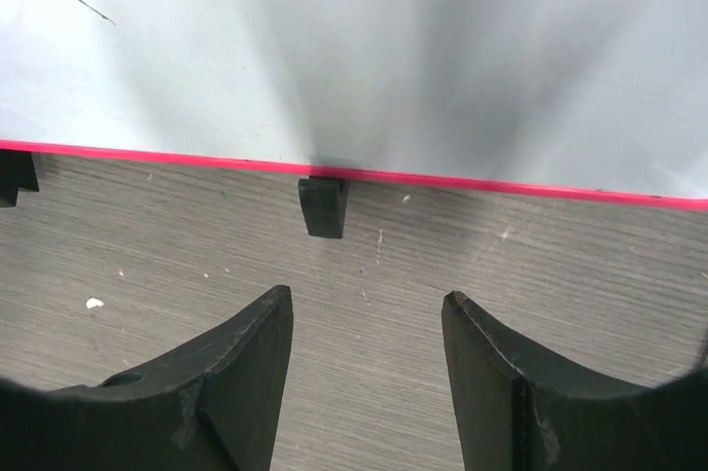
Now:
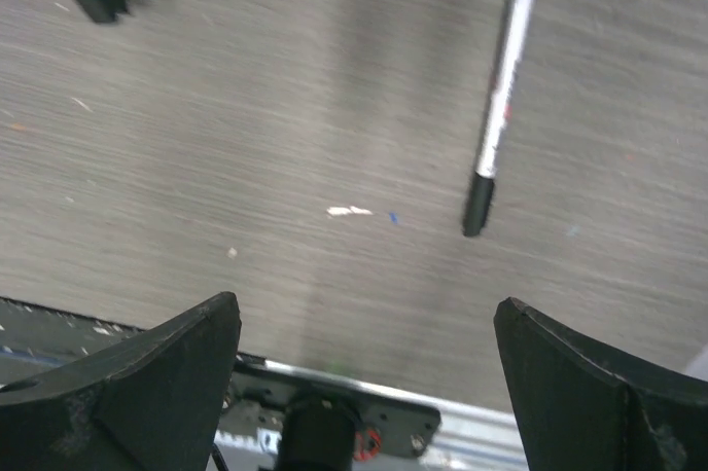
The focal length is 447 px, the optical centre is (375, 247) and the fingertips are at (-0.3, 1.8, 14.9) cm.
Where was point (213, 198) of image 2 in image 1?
[338, 456]
